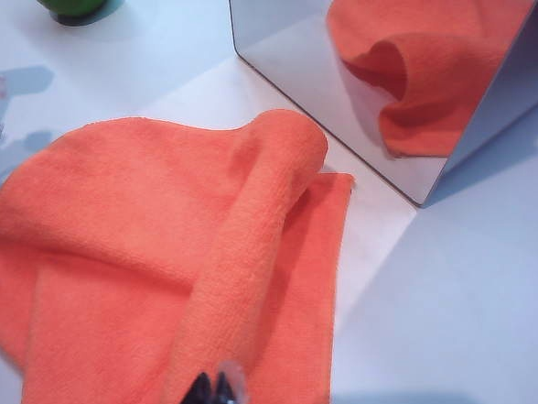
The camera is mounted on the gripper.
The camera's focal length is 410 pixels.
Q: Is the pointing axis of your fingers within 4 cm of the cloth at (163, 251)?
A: nope
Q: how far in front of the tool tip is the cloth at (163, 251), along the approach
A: 13.9 cm
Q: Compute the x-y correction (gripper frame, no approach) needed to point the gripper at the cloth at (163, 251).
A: left 4.8 cm, down 6.5 cm
